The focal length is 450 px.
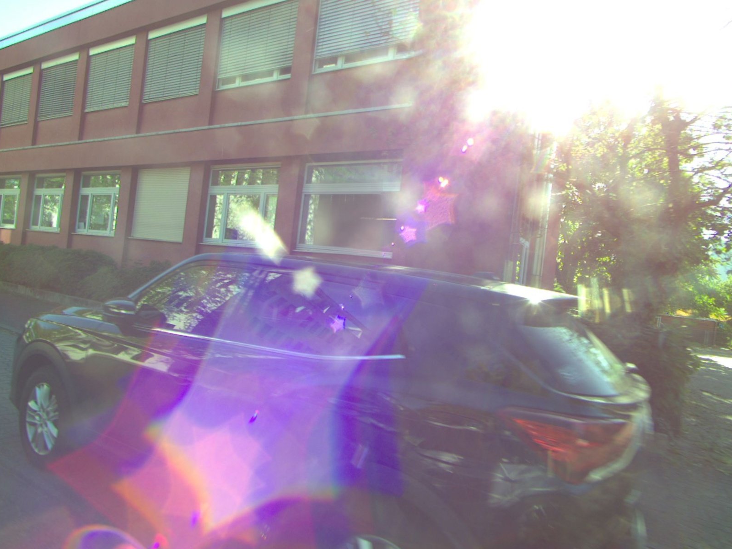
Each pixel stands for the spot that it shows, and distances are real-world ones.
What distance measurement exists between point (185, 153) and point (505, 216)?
8.03m

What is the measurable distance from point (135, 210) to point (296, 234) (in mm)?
5937

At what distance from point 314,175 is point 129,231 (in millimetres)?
6383

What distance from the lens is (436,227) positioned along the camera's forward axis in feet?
26.1

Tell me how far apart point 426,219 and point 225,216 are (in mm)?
5445

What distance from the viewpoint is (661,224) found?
25.7 feet

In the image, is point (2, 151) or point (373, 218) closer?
point (373, 218)

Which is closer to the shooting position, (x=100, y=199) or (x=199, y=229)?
(x=199, y=229)

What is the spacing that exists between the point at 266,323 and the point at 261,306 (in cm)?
20

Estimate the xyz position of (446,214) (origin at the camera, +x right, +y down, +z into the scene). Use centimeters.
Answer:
(142, -101, 801)

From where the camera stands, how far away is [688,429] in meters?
5.93

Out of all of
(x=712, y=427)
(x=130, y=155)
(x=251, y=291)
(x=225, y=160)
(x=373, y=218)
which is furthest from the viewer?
(x=130, y=155)

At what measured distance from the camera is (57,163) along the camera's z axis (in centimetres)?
1437

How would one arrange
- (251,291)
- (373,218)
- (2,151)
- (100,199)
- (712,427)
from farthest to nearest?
(2,151) > (100,199) > (373,218) > (712,427) > (251,291)

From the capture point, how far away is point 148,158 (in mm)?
12014

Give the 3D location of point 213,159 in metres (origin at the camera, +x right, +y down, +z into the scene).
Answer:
(-3.65, -2.63, 10.79)

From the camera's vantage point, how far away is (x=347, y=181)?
9416 mm

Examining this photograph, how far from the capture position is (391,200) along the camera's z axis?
13061 mm

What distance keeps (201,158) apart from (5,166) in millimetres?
10425

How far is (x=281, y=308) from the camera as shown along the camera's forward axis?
8.56ft

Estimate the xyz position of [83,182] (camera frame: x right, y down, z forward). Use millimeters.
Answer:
(-9106, -2845, 14485)

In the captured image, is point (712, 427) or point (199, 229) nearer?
point (712, 427)

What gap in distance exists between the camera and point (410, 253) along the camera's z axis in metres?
8.06
